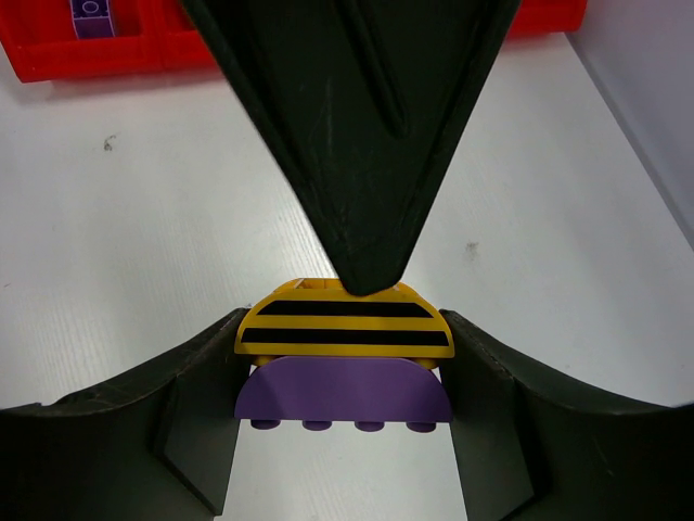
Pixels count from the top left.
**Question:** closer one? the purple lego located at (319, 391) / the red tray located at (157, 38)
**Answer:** That's the purple lego.

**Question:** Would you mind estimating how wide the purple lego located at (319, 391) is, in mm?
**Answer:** roughly 19 mm

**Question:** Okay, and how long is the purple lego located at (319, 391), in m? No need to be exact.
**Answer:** around 0.06 m

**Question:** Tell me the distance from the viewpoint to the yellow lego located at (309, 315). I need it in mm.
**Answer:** I'd say 122 mm.

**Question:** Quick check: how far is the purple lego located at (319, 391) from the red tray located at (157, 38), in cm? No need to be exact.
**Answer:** About 39 cm apart.

